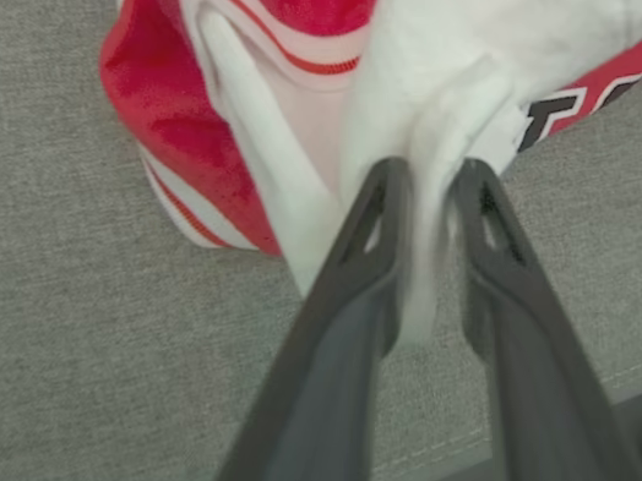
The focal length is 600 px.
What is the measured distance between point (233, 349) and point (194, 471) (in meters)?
0.034

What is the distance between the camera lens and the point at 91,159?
161 millimetres

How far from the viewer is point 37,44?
0.157 m

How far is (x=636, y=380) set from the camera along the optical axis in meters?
0.206

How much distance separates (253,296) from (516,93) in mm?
97

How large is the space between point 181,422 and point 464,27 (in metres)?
0.129

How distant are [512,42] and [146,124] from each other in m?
0.089

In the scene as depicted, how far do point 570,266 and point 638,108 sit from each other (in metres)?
0.060

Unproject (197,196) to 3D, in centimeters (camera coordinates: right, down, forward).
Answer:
(-3.0, -1.2, 15.5)

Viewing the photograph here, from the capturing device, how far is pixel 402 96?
0.102 metres

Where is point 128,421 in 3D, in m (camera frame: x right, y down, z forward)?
(-0.049, 0.046, 0.172)

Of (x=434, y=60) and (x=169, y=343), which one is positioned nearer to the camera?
(x=434, y=60)

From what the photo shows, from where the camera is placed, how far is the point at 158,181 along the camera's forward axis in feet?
0.521

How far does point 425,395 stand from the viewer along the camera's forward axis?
18.9 centimetres

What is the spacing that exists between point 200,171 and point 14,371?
67 millimetres

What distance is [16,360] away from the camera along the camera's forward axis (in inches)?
6.44

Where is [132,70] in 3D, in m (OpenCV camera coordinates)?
(-0.044, -0.040, 0.143)

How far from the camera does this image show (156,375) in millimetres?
171

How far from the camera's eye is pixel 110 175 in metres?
0.162

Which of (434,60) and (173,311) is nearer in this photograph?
(434,60)
